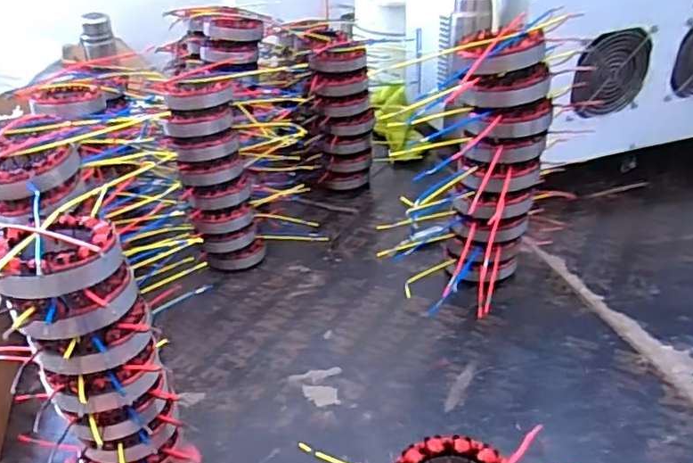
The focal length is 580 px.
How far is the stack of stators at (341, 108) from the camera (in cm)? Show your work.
Edge pixels: (335, 43), (354, 192)
Physical size ≈ 24.4 cm
Size in the image = sqrt((354 - 335)^2 + (192 - 43)^2) = 150 px
Distance = focal length * physical size / size in the image = 580 * 24.4 / 150 = 94.3 cm
